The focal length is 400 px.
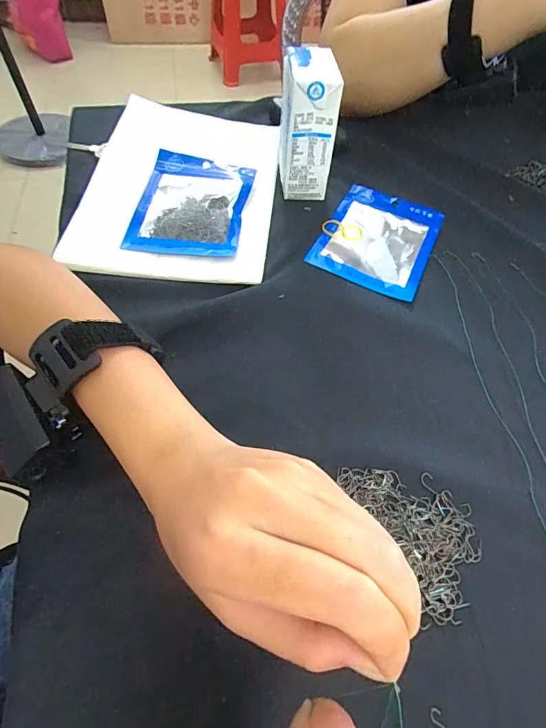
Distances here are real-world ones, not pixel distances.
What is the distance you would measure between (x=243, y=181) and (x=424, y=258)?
7.45 inches

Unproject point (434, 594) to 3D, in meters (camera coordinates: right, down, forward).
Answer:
(0.090, 0.127, 0.216)

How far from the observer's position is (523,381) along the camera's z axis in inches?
11.55

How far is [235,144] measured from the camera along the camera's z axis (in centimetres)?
49.8

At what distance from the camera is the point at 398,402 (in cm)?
28.0

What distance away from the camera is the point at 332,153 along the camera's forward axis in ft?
1.194

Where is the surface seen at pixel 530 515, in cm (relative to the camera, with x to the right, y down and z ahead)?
(16.0, 9.4, 24.0)

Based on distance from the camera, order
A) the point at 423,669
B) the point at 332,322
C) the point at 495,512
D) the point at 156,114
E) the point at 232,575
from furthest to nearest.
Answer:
the point at 156,114 > the point at 332,322 > the point at 495,512 > the point at 423,669 > the point at 232,575

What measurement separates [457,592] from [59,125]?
2460 millimetres

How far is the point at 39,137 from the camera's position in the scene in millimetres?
1872

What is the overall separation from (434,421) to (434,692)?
14.9 cm

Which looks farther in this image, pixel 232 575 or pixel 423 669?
pixel 423 669

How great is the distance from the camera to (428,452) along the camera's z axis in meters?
0.258

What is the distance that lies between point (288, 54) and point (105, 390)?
31.2 cm

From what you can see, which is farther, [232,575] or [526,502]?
[526,502]

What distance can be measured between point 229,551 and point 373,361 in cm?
20.8

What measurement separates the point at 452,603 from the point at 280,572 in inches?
6.17

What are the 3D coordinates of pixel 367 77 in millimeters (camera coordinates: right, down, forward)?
(104, -313, 428)

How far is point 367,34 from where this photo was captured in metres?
0.390

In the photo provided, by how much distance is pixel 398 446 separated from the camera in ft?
0.856

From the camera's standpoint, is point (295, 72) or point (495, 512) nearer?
point (495, 512)

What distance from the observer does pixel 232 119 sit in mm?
481

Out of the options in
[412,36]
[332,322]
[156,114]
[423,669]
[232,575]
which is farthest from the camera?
[156,114]
